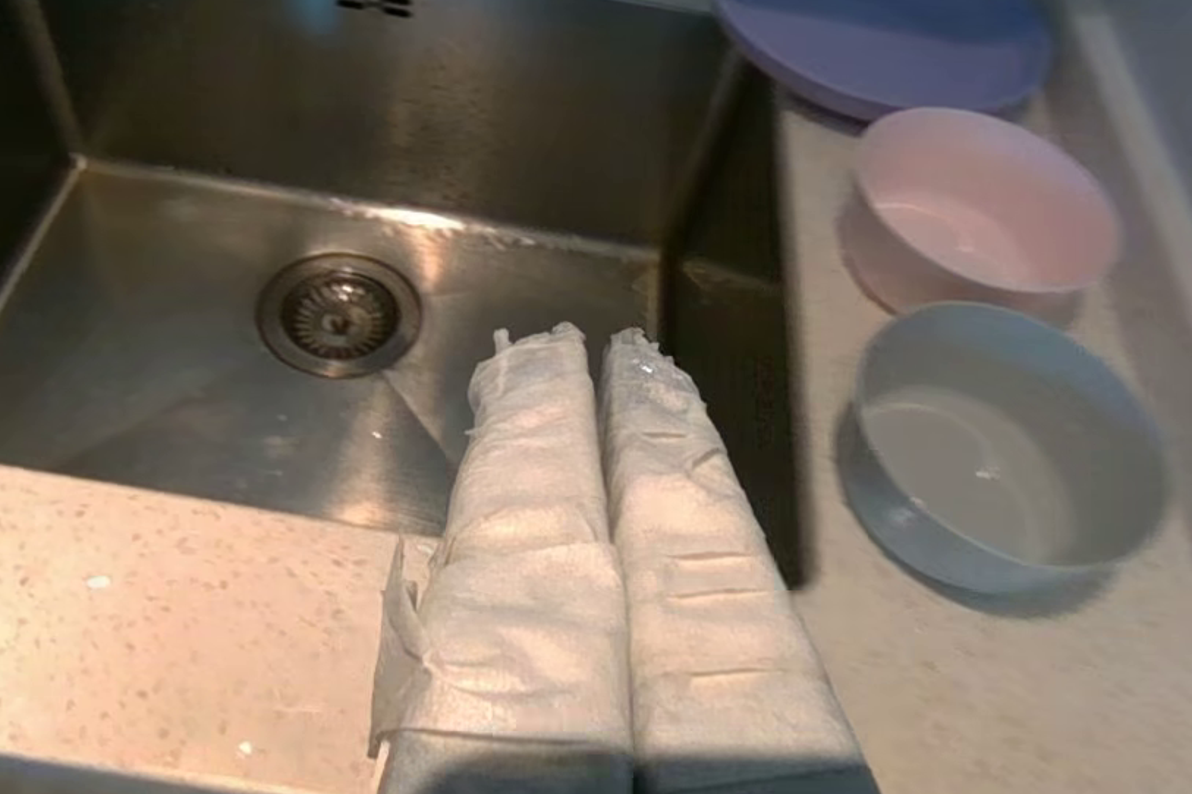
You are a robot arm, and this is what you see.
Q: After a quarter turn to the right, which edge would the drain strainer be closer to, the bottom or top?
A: Top.
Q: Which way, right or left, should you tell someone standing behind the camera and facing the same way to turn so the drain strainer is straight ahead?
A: Left.
